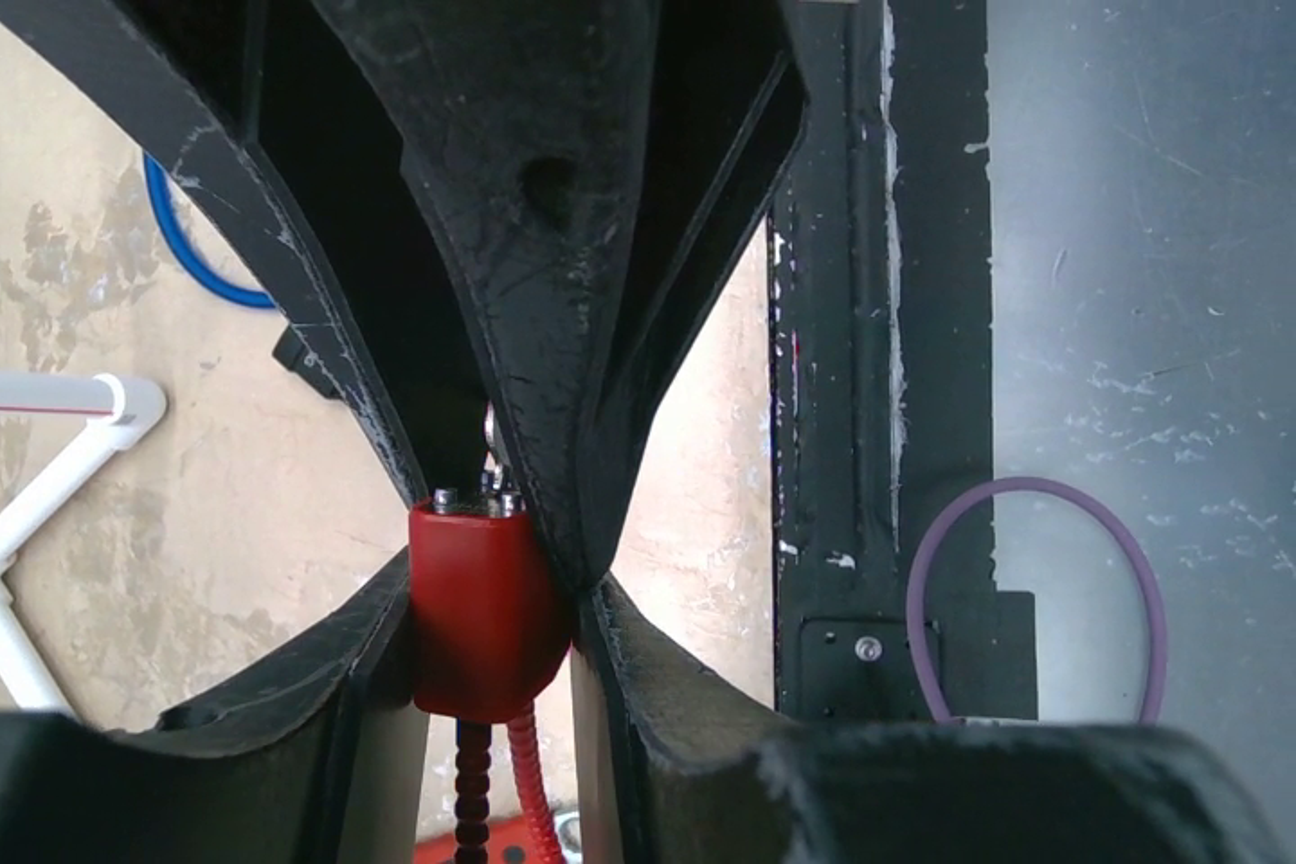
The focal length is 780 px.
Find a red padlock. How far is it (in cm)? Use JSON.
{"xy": [486, 603], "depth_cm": 10.7}
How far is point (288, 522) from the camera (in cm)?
50.9
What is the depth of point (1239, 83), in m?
0.38
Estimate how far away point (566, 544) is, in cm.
10.9
